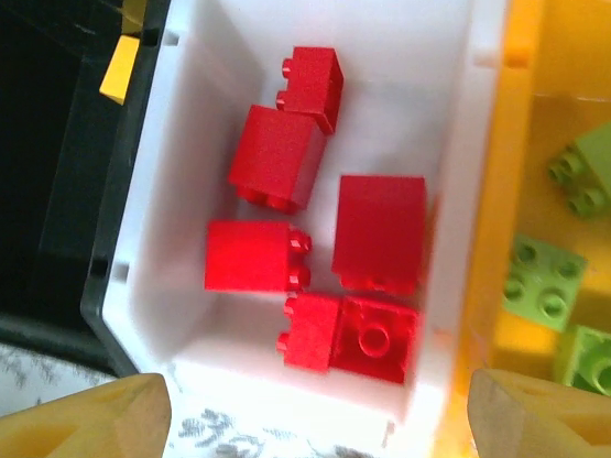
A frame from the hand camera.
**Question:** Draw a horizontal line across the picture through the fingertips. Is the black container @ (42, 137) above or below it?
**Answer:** In the picture, the black container @ (42, 137) is above the fingertips.

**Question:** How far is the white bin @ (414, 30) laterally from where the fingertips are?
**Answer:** 0.038 metres to the right, roughly.

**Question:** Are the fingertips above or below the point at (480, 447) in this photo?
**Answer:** The fingertips appear above the point at (480, 447) in the photo.

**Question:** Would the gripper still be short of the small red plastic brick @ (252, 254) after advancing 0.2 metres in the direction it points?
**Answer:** nope

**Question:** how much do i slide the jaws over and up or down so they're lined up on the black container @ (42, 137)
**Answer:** 0.155 metres to the left and 0.016 metres up, roughly.

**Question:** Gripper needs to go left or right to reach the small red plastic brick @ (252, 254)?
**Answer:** I'm going with left.

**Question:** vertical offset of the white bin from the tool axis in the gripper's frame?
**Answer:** Approximately 0.071 metres up.

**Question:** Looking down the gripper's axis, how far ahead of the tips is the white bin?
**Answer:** 0.108 metres or so.

